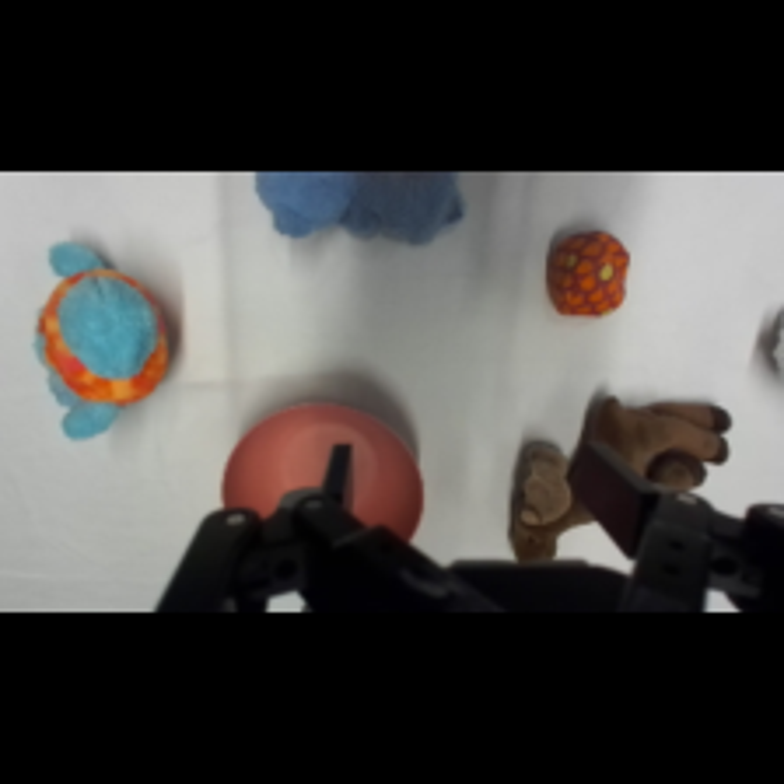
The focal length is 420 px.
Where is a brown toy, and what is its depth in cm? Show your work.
Location: (586, 274)
Edge pixels: (582, 312), (592, 232)
Size in pixels = √((592 - 582)² + (312 - 232)²) = 81 px
True size ≈ 6.0 cm
Distance from the camera = focal length · true size / size in pixels = 420 · 6.0 / 81 = 31.1 cm
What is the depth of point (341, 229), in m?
0.361
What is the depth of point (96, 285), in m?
0.298
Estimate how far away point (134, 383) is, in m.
0.340
